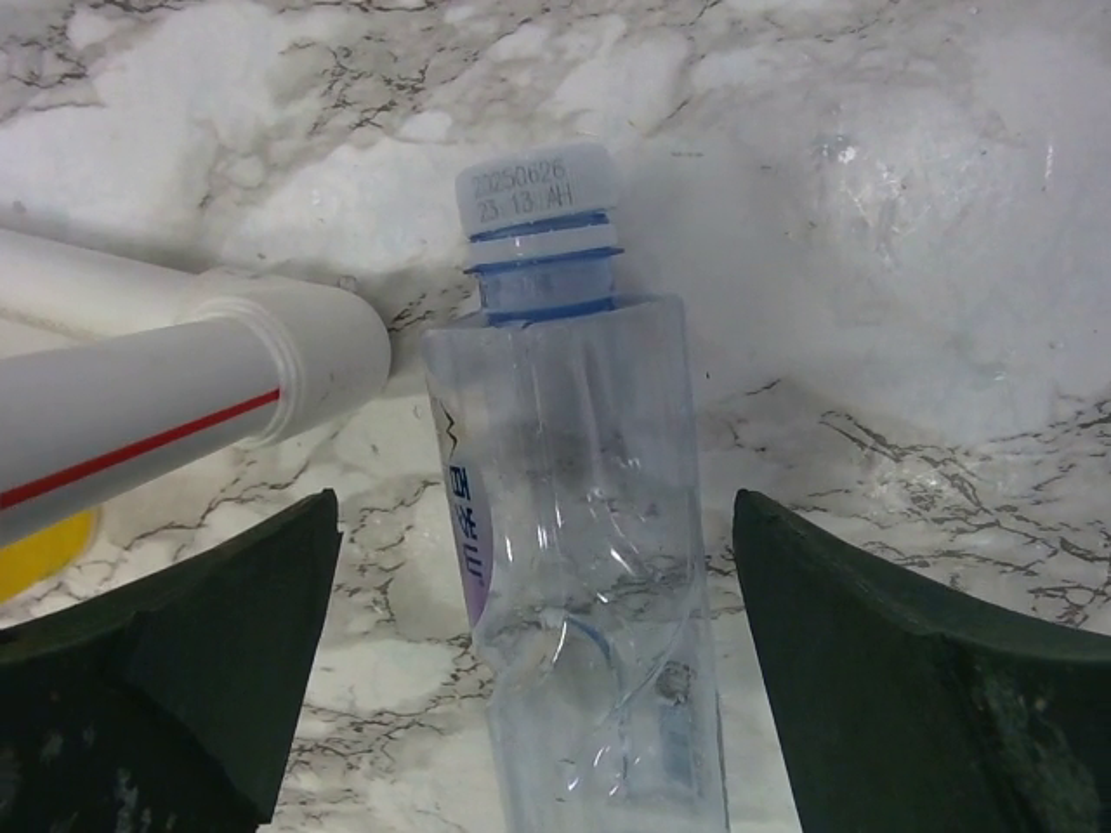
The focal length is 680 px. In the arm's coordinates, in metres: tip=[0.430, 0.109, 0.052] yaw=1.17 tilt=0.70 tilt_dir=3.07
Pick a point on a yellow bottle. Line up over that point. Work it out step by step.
Yellow bottle: pixel (32, 559)
Where the gripper would land: (534, 510)
Error right in the image ~ -0.168 m
Error up in the image ~ -0.033 m
Image right, in the arm's axes = (cos(yaw), sin(yaw)) = (cos(1.17), sin(1.17)) = (0.390, 0.921)
Image up, in the arm's axes = (-sin(yaw), cos(yaw)) = (-0.921, 0.390)
Move = error right * image right + error up * image up = -0.168 * (0.390, 0.921) + (-0.033) * (-0.921, 0.390) = (-0.035, -0.168) m
New position = tip + move = (0.430, 0.109) + (-0.035, -0.168) = (0.395, -0.059) m
Length of the move = sqrt((-0.035)**2 + (-0.168)**2) = 0.172 m
Lined up before moving (within 0.02 m)? 0.172 >= 0.02, so no
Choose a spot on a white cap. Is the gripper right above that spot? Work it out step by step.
White cap: pixel (565, 181)
Where the gripper would land: (534, 510)
Error right in the image ~ 0.009 m
Error up in the image ~ 0.068 m
Image right, in the arm's axes = (cos(yaw), sin(yaw)) = (cos(1.17), sin(1.17)) = (0.390, 0.921)
Image up, in the arm's axes = (-sin(yaw), cos(yaw)) = (-0.921, 0.390)
Move = error right * image right + error up * image up = 0.009 * (0.390, 0.921) + 0.068 * (-0.921, 0.390) = (-0.059, 0.035) m
New position = tip + move = (0.430, 0.109) + (-0.059, 0.035) = (0.371, 0.144) m
Length of the move = sqrt((-0.059)**2 + 0.035**2) = 0.069 m
Lined up (within 0.02 m)? 0.069 >= 0.02, so no
